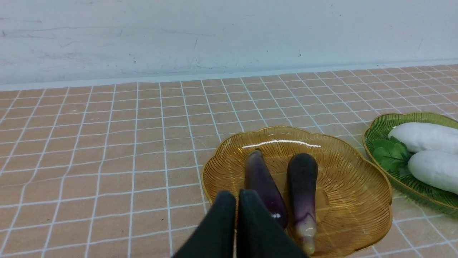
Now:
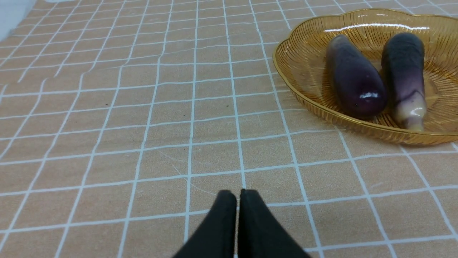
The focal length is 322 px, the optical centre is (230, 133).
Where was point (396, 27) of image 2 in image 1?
[299, 143]
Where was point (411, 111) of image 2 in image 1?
[305, 232]
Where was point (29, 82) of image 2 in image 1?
out of view
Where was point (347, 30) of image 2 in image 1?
[262, 145]
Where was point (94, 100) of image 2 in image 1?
[36, 215]
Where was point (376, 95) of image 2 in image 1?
[280, 216]
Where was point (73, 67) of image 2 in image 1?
[13, 175]
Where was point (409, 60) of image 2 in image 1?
[304, 182]
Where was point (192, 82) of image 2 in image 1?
[131, 193]
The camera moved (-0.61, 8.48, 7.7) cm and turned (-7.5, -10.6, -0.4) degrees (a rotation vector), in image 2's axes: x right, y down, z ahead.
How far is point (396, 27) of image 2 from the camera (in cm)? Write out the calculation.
In image 1: (299, 143)
Lens distortion: small
With the camera's turn undone = (299, 143) rotated by (7.5, 10.6, 0.4) degrees = (365, 101)
Shift in y = 101 - 27 = 74 px
Pixels from centre = 101 - 133 = -32 px
Depth = (focal length * move down - pixels from centre * move ahead) / shift = (322 * 8.48 - (-32) * 7.7) / 74 = (2730.56 - (-246.4)) / 74 = 2976.96 / 74 = 40.2 cm
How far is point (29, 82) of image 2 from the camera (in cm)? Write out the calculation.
In image 1: out of view, so can't triangulate
Estimated depth: about 42.8 cm
